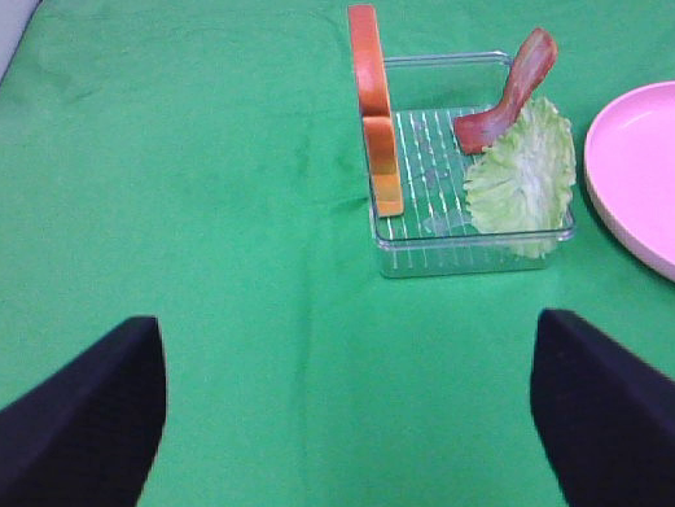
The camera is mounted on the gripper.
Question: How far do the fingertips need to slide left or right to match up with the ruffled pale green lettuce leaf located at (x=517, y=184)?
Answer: About 13.5 cm right, I think.

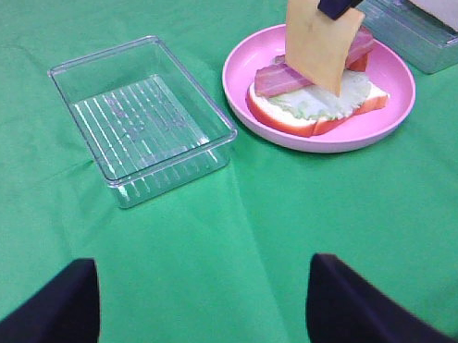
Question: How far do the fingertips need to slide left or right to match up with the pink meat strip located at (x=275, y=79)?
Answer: About 8.7 cm right, I think.

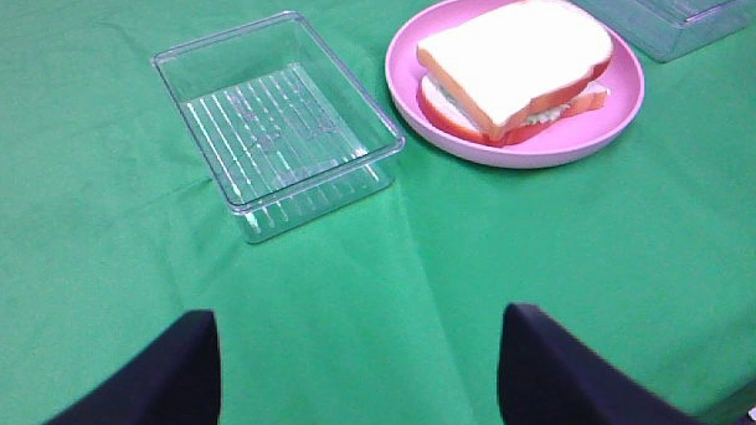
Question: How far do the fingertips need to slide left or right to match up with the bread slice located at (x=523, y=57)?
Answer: About 13.9 cm right, I think.

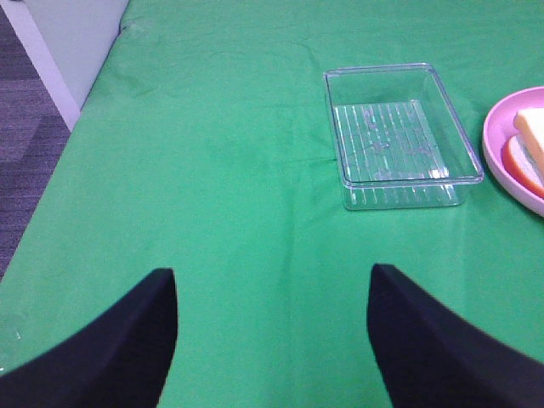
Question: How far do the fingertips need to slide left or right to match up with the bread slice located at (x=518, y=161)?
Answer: About 26.6 cm right, I think.

